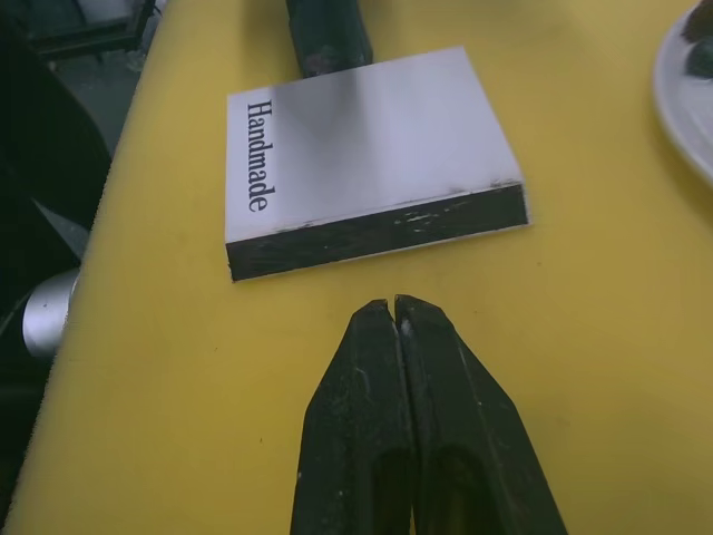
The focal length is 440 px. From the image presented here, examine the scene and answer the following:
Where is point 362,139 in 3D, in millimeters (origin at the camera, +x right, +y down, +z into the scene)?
(2, -40, 139)

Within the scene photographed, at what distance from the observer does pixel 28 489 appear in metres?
0.106

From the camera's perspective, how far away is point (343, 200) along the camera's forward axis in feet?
0.417

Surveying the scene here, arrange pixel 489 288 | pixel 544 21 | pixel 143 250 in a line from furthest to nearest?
pixel 544 21 → pixel 143 250 → pixel 489 288

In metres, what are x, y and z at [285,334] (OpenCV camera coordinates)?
(-0.018, 0.018, 0.115)

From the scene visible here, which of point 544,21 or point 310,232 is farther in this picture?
point 544,21

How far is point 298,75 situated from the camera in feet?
0.556

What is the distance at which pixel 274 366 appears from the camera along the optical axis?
111 millimetres

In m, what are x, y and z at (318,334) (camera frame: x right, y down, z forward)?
(-0.010, 0.018, 0.113)

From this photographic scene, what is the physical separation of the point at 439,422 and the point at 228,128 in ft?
0.424

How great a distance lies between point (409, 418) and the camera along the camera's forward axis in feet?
0.206

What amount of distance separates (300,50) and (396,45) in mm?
38

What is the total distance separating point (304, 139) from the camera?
0.143 m

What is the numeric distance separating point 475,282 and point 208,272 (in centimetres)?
7.7

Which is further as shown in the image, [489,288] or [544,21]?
[544,21]

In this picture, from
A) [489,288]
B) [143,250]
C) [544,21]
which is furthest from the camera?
[544,21]

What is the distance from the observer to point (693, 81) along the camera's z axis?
120mm

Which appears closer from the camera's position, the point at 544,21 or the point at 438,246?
the point at 438,246

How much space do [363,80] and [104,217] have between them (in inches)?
4.09

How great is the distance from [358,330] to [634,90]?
130mm

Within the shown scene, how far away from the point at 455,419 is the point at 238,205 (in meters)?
0.095

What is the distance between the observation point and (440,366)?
0.228ft

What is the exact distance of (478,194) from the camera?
4.75 inches
